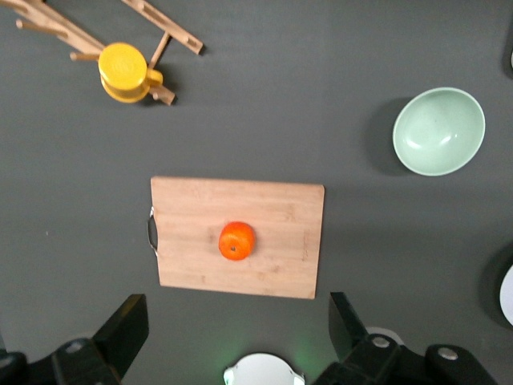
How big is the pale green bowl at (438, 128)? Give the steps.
Real size ~ 13.3 cm
Edges: (420, 94), (457, 168)
Size in the image = sqrt((457 - 420)**2 + (168 - 94)**2) = 83 px
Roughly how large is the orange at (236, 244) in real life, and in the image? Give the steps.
Real size ~ 7.1 cm
Edges: (236, 221), (236, 260)
Size in the image = 260 - 221 = 39 px
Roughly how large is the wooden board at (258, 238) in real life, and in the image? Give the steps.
Real size ~ 32.4 cm
Edges: (157, 233), (319, 242)
Size in the image = sqrt((319 - 157)**2 + (242 - 233)**2) = 162 px
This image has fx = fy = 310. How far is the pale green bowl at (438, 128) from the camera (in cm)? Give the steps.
Distance = focal length * real size / size in the image = 310 * 13.3 / 83 = 49.7 cm
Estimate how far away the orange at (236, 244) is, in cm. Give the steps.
Distance = focal length * real size / size in the image = 310 * 7.1 / 39 = 56.4 cm
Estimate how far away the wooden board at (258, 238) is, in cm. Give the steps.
Distance = focal length * real size / size in the image = 310 * 32.4 / 162 = 62.0 cm
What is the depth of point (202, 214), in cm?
60.7
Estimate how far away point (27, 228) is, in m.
0.677
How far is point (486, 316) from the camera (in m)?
0.615
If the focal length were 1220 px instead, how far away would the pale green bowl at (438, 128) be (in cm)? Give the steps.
Distance = focal length * real size / size in the image = 1220 * 13.3 / 83 = 195.5 cm
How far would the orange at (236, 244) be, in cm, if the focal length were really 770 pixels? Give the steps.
Distance = focal length * real size / size in the image = 770 * 7.1 / 39 = 140.2 cm
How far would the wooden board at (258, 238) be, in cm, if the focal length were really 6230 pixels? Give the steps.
Distance = focal length * real size / size in the image = 6230 * 32.4 / 162 = 1246.0 cm
